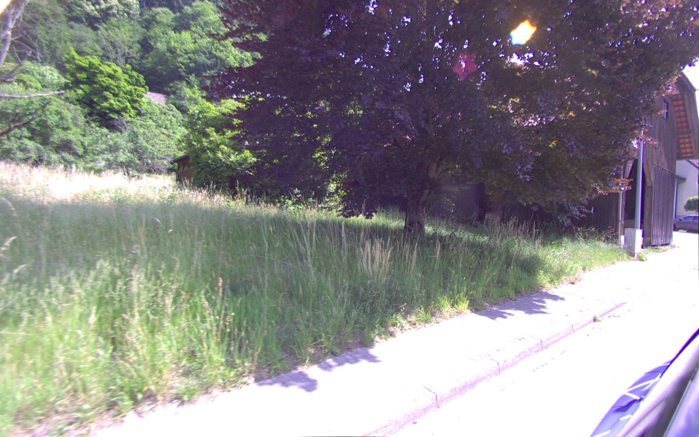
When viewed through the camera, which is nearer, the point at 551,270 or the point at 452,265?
the point at 452,265

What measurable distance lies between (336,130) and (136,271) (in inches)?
126

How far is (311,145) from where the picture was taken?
6.28 meters

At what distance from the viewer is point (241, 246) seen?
19.5ft

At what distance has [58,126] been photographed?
2604 cm

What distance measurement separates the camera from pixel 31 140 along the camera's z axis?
25.9 meters

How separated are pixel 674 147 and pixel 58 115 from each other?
37.6m

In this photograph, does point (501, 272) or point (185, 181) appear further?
point (185, 181)

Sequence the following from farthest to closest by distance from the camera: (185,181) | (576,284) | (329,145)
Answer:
(185,181), (576,284), (329,145)

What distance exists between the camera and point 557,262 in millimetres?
8221

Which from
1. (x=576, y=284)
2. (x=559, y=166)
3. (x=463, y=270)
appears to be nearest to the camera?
(x=463, y=270)

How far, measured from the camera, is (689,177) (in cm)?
4578

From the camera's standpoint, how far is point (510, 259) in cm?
744

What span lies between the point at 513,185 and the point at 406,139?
2.65 meters

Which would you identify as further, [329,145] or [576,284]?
[576,284]

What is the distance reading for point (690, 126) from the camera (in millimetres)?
18108

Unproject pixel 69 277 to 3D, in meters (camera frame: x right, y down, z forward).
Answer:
(-2.45, 0.54, 3.22)

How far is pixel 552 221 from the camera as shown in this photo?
1529 cm

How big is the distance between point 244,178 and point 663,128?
19.0 metres

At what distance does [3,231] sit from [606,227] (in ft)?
55.6

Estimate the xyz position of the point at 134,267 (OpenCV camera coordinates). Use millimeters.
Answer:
(-2168, 529, 3726)

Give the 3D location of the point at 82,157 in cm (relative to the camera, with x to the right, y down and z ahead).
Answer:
(-1947, -409, 2685)

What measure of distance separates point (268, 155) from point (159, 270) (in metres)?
3.40
